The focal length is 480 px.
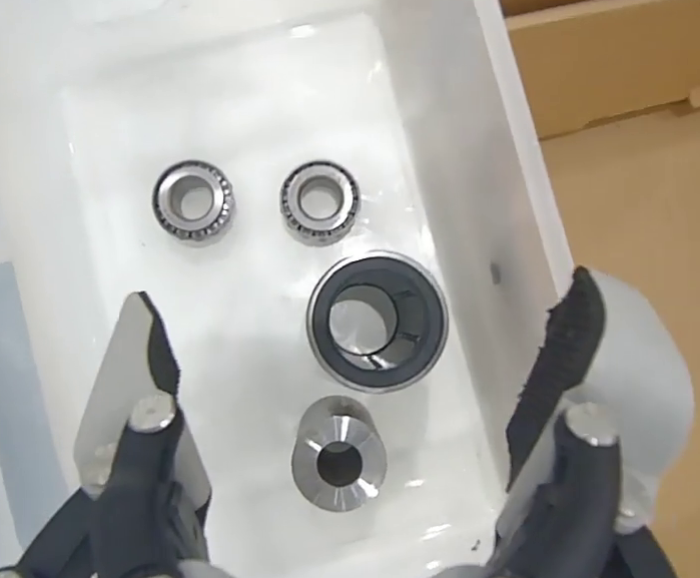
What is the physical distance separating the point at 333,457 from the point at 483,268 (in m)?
0.100

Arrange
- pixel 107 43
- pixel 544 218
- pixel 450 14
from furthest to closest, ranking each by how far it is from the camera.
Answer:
pixel 107 43 → pixel 450 14 → pixel 544 218

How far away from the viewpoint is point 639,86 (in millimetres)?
223

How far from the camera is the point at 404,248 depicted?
24.2cm

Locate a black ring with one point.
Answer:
(378, 335)

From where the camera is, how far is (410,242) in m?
0.242

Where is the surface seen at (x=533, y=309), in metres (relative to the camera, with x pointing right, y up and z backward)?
(0.064, -0.007, -0.168)

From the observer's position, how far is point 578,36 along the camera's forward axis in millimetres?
188

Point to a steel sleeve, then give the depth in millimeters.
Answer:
(337, 467), 190 millimeters

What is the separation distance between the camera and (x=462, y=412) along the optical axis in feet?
0.786

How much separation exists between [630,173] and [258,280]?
0.659 feet

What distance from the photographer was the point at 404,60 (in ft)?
0.777

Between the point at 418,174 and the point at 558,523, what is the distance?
0.197 meters

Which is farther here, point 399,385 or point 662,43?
point 662,43

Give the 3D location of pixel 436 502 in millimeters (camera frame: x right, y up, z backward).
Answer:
(42, -106, -238)

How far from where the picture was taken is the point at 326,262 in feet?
0.790

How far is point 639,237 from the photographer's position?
0.800 ft

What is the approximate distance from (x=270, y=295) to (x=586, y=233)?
6.47 inches

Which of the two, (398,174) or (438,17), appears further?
(398,174)
